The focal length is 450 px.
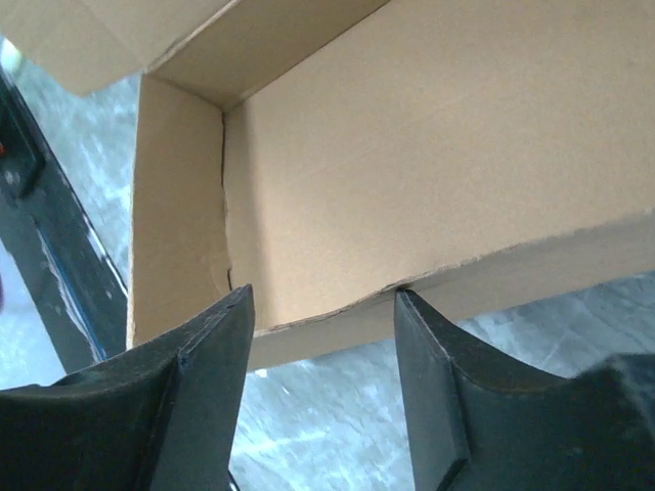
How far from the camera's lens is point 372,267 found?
8.90 inches

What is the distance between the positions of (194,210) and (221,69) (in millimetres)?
86

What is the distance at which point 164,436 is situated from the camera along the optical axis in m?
0.074

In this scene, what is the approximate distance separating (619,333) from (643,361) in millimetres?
187

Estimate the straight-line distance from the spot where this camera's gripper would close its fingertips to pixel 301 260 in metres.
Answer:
0.102

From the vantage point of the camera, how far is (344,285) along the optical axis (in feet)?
0.764

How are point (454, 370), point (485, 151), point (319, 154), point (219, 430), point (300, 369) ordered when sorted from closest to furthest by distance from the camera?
point (454, 370)
point (219, 430)
point (485, 151)
point (319, 154)
point (300, 369)

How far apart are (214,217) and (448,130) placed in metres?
0.149

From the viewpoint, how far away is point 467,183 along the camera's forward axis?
0.208 meters

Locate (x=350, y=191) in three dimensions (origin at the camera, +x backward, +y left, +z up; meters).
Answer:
(-0.239, -0.013, 0.029)

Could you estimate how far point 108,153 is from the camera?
390mm

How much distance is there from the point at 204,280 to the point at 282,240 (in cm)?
5.1

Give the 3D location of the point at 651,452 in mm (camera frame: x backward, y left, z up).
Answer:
(-31, -24, -15)

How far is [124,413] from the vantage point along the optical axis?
62mm

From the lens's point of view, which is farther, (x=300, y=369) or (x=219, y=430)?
(x=300, y=369)

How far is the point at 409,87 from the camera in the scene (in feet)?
0.750

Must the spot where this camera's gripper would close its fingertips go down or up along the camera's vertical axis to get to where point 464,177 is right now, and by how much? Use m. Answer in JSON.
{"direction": "up", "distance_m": 0.050}

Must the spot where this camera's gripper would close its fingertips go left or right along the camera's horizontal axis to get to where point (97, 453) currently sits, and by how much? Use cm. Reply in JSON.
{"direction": "left", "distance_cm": 2.8}

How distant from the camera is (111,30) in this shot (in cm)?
23.7

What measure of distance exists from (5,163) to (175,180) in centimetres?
33.1

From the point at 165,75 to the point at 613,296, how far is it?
0.264 meters

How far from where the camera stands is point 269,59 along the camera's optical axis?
265 millimetres

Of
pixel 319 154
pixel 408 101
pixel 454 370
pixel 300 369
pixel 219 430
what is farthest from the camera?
pixel 300 369

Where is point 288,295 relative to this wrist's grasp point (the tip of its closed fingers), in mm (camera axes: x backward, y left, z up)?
(-101, 21, -10)

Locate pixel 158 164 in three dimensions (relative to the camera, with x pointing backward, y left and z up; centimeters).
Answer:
(-25.7, 9.7, 4.7)

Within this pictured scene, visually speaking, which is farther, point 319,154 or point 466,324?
point 319,154

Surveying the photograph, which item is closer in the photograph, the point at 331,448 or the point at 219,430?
the point at 219,430
